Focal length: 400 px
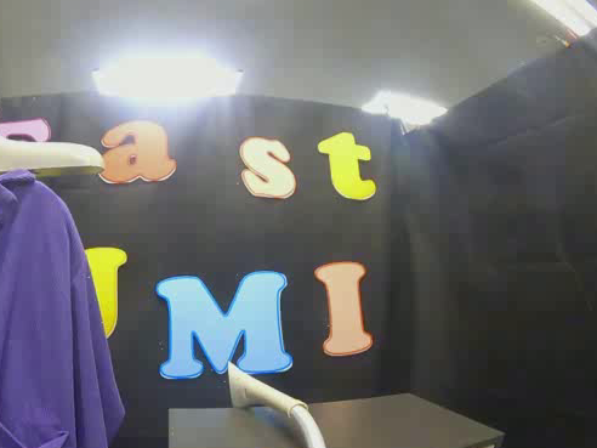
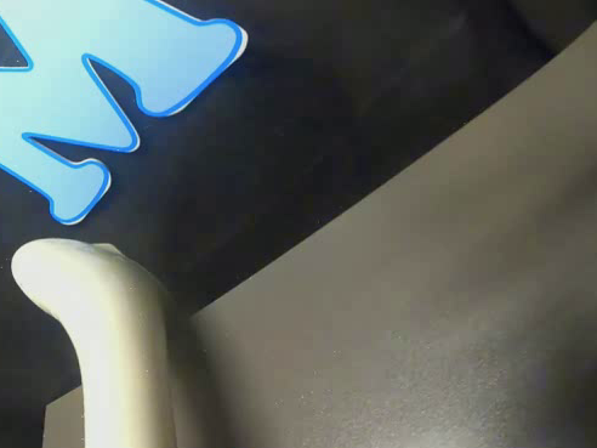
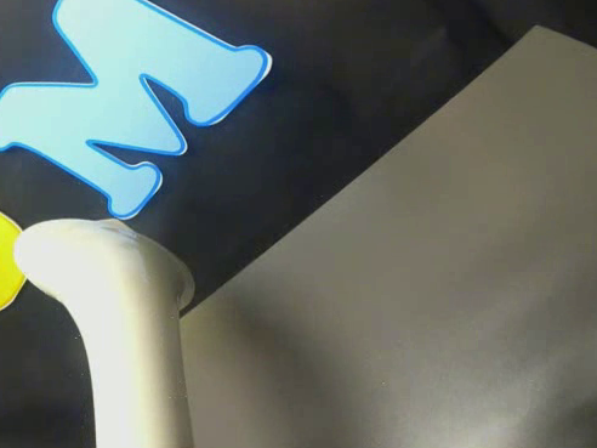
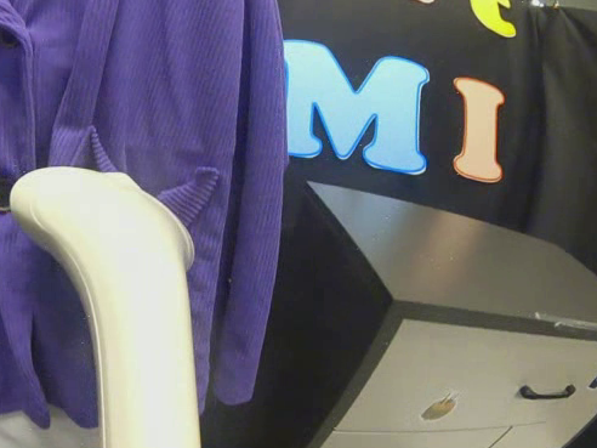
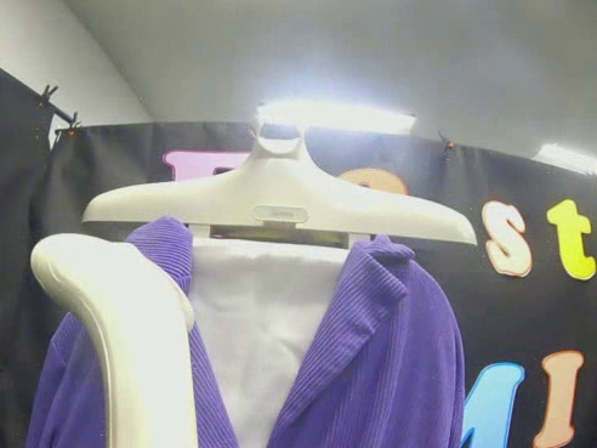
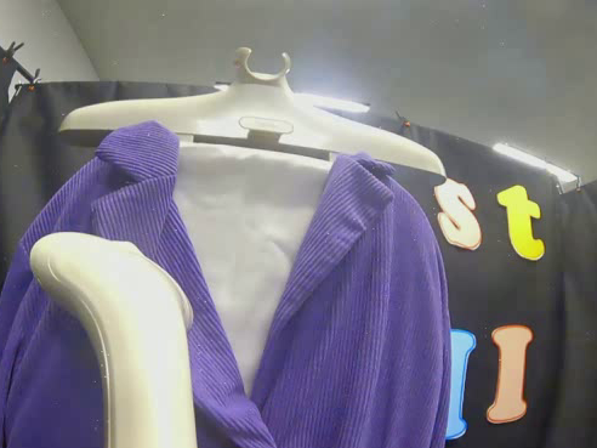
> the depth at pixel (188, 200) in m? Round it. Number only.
0.3
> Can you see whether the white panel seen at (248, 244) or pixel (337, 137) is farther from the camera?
pixel (337, 137)
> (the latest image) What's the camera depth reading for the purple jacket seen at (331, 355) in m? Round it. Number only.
0.3
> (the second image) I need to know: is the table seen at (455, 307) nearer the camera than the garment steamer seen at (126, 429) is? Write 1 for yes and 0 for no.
0
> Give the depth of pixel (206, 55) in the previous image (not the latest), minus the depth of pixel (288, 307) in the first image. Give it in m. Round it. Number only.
1.5
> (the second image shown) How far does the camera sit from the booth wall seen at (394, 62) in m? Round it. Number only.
0.5
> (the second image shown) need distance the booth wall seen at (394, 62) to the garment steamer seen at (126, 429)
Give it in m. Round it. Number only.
0.5
